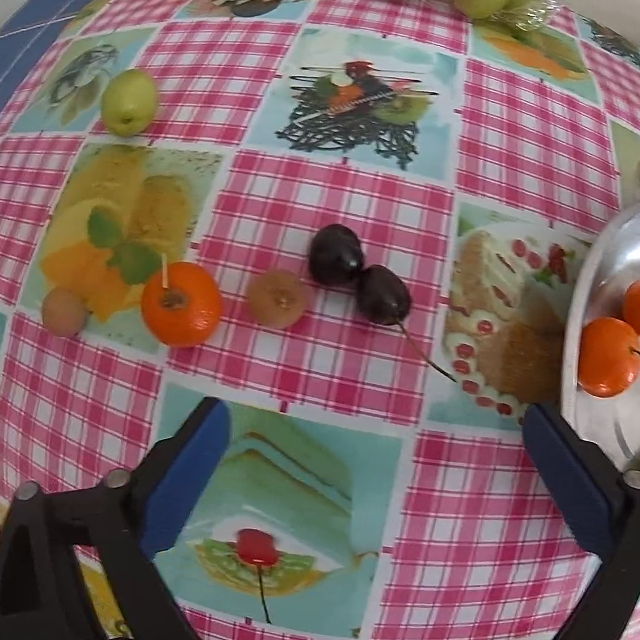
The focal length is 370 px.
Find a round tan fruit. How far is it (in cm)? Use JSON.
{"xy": [278, 298], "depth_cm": 14.8}
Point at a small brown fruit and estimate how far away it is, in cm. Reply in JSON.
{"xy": [64, 313], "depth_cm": 13.6}
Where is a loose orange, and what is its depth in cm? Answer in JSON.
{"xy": [181, 304], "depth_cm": 13.4}
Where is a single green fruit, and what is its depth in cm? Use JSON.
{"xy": [129, 102], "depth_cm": 15.7}
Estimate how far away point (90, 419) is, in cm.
14.1
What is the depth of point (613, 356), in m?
0.15
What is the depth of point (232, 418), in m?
0.15
